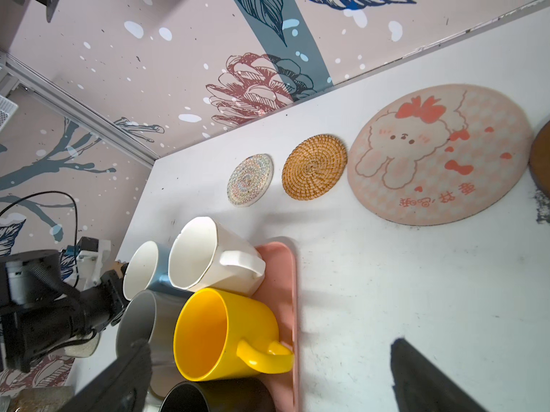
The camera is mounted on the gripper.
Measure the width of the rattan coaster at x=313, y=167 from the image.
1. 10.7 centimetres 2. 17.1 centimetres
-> 1.
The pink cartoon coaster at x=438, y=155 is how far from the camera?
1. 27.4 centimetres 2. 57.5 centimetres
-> 1.
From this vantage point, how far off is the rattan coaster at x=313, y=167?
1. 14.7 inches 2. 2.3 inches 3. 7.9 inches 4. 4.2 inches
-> 1.
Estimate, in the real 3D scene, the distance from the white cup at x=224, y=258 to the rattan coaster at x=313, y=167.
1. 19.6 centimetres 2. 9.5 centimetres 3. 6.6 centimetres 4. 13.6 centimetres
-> 1.
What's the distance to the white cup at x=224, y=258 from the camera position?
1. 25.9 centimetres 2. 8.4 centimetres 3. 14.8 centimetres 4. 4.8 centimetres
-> 1.
